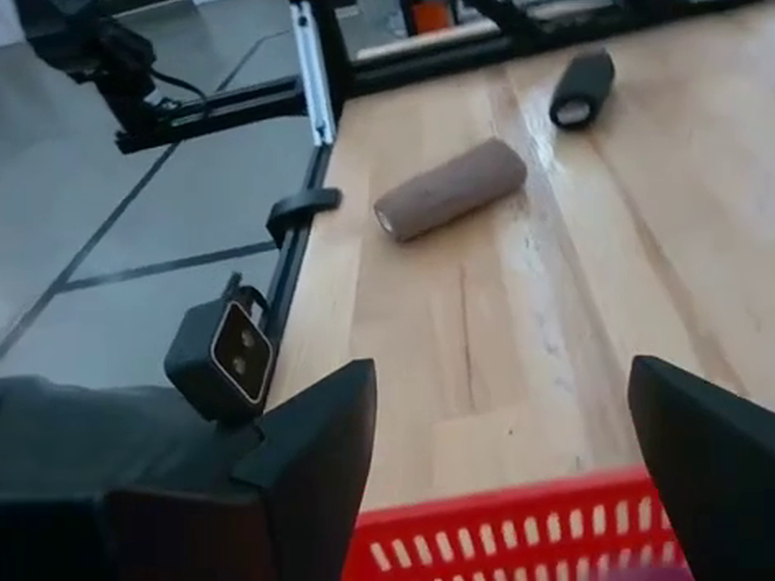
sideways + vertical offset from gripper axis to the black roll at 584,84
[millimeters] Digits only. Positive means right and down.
[+99, -59]

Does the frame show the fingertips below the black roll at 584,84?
yes

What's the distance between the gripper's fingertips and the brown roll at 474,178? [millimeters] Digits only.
278

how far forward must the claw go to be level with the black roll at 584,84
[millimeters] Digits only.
372

